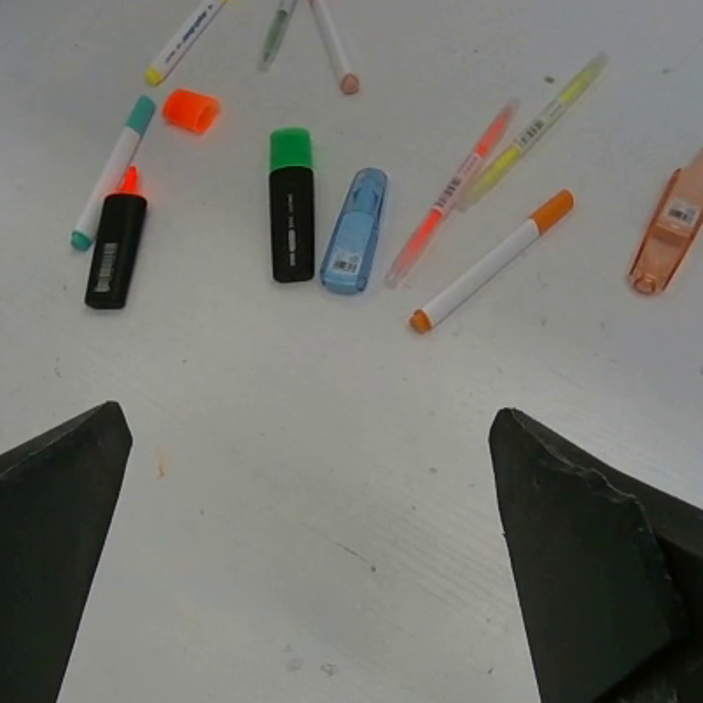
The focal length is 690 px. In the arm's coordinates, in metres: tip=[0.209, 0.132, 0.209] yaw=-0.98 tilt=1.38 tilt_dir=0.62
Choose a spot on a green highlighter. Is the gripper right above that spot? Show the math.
Green highlighter: at (289, 207)
Where the gripper would land: (373, 580)
Offset right in the picture ≈ -0.045 m
Offset up in the picture ≈ 0.210 m
Picture right, in the arm's axes = (cos(yaw), sin(yaw)) = (cos(-0.98), sin(-0.98)) = (0.557, -0.830)
Picture up, in the arm's axes = (-sin(yaw), cos(yaw)) = (0.830, 0.557)
Move = offset right × picture right + offset up × picture up = -0.045 × (0.557, -0.830) + 0.210 × (0.830, 0.557) = (0.149, 0.154) m
New position = tip + move = (0.209, 0.132) + (0.149, 0.154) = (0.358, 0.286) m
Length of the move = √(0.149² + 0.154²) = 0.214 m
Lined up (within 0.02 m)? 0.214 ≥ 0.02, so no
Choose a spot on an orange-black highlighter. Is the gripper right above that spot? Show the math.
Orange-black highlighter: at (116, 243)
Where the gripper would land: (373, 580)
Offset right in the picture ≈ -0.150 m
Offset up in the picture ≈ 0.192 m
Picture right, in the arm's axes = (cos(yaw), sin(yaw)) = (cos(-0.98), sin(-0.98)) = (0.557, -0.830)
Picture up, in the arm's axes = (-sin(yaw), cos(yaw)) = (0.830, 0.557)
Move = offset right × picture right + offset up × picture up = -0.150 × (0.557, -0.830) + 0.192 × (0.830, 0.557) = (0.076, 0.231) m
New position = tip + move = (0.209, 0.132) + (0.076, 0.231) = (0.285, 0.363) m
Length of the move = √(0.076² + 0.231²) = 0.243 m
Lined up (within 0.02 m)? 0.243 ≥ 0.02, so no
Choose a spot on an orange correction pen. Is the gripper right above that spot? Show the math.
Orange correction pen: at (677, 215)
Where the gripper would land: (373, 580)
Offset right in the picture ≈ 0.172 m
Offset up in the picture ≈ 0.187 m
Picture right, in the arm's axes = (cos(yaw), sin(yaw)) = (cos(-0.98), sin(-0.98)) = (0.557, -0.830)
Picture up, in the arm's axes = (-sin(yaw), cos(yaw)) = (0.830, 0.557)
Move = offset right × picture right + offset up × picture up = 0.172 × (0.557, -0.830) + 0.187 × (0.830, 0.557) = (0.251, -0.039) m
New position = tip + move = (0.209, 0.132) + (0.251, -0.039) = (0.460, 0.093) m
Length of the move = √(0.251² + (-0.039)²) = 0.254 m
Lined up (within 0.02 m)? 0.254 ≥ 0.02, so no
